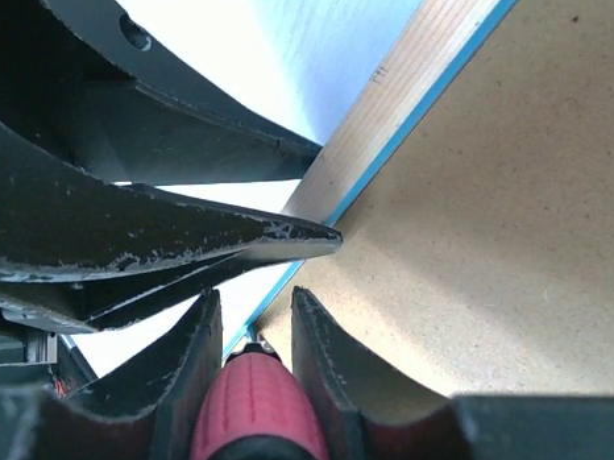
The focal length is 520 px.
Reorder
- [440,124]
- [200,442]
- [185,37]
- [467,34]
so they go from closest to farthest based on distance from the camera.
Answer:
[200,442]
[467,34]
[440,124]
[185,37]

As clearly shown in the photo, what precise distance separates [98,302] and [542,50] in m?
0.118

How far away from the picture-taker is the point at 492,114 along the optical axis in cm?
12.3

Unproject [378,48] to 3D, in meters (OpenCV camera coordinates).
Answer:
(0.020, -0.052, 0.148)

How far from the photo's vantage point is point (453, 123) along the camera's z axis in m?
0.130

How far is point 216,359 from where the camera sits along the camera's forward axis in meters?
0.090

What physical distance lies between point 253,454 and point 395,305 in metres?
0.102

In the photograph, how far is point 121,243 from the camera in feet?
0.297

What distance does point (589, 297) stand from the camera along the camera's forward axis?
0.123 metres

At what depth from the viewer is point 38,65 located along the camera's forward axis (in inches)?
3.79

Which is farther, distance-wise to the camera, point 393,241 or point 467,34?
point 393,241

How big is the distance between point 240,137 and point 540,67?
0.234ft

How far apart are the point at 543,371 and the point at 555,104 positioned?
0.224 feet

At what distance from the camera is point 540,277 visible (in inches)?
5.09

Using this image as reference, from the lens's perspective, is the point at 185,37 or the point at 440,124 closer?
the point at 440,124

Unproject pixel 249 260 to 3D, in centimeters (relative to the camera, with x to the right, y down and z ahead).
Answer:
(-1.8, 0.9, 14.9)

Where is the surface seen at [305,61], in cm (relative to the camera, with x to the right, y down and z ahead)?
(-0.1, -5.5, 16.7)

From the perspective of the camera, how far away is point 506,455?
0.104 feet

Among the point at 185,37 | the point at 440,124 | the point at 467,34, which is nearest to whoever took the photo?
the point at 467,34

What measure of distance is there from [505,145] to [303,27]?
0.251 ft

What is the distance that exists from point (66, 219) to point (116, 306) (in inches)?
2.25

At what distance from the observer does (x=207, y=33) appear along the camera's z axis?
19.4 cm

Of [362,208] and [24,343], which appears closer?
[24,343]
